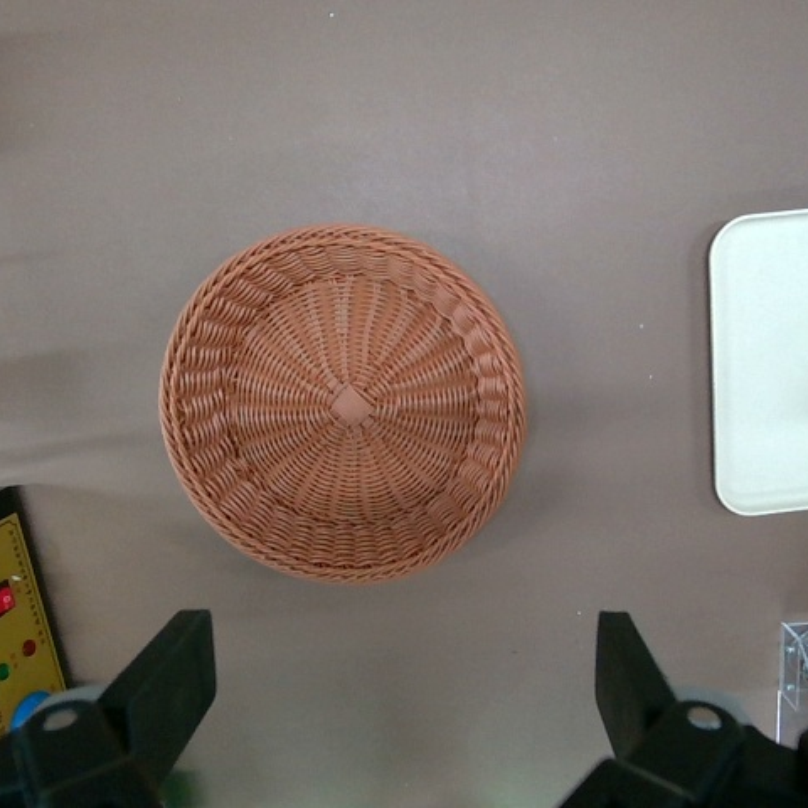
Q: In the robot's view, is the basket located at [344, 394] narrower than 70 cm?
[A] No
[B] Yes
A: [B]
Q: which direction does the tray located at [803, 281] need to be dragged to reach the basket located at [344, 394], right or left?
[A] right
[B] left
A: [B]
